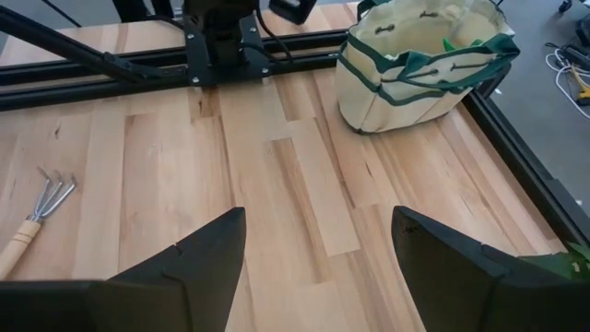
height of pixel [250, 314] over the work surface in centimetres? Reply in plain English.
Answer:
It's 0.0 centimeters up.
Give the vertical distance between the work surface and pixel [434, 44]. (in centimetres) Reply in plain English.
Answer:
Its height is 8.5 centimeters.
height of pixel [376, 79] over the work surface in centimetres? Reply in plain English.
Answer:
It's 11.5 centimeters up.
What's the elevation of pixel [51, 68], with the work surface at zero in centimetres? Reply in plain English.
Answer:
Its height is 1.9 centimeters.
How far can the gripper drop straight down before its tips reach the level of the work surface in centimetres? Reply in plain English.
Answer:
I'd estimate 24.6 centimeters.
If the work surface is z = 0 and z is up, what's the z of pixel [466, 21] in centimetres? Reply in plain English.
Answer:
It's 11.8 centimeters up.
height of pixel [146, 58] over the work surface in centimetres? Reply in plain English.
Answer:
It's 1.8 centimeters up.
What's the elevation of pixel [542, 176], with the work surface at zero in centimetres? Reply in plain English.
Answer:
Its height is 1.7 centimeters.
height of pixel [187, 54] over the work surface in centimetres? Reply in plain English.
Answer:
Its height is 2.5 centimeters.
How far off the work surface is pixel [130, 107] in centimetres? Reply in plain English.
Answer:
Its height is 0.0 centimeters.
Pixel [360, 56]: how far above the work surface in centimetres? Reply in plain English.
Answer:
Its height is 12.3 centimeters.
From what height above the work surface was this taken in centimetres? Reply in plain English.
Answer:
The camera is at 34.9 centimeters.
